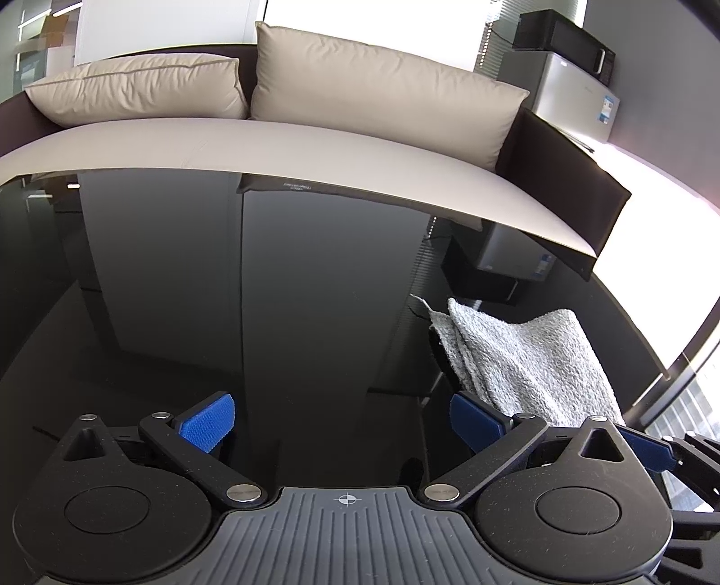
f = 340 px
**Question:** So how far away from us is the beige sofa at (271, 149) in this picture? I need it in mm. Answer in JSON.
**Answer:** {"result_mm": 672}

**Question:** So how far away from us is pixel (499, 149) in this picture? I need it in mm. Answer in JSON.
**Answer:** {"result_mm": 1077}

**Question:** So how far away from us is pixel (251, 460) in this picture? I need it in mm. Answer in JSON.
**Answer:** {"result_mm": 152}

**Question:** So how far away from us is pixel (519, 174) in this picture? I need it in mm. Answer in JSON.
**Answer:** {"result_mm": 1045}

